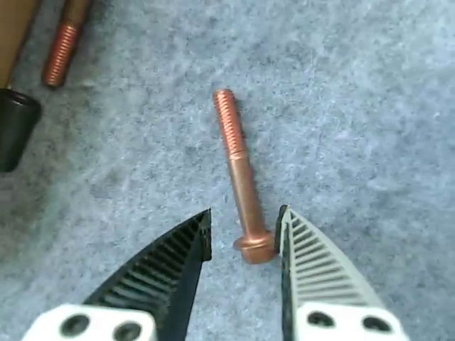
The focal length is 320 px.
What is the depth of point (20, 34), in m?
0.141
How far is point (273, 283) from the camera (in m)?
0.150
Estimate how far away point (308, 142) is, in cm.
13.9
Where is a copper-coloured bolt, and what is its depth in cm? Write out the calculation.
Pixel: (240, 177)
Opposite edges: (234, 96), (257, 263)
Apparent span = √((257 − 234)² + (263 − 96)²) = 169 px
Physical span ≈ 7.4 cm
Distance = focal length × physical span / apparent span = 320 × 7.4 / 169 = 14.0 cm
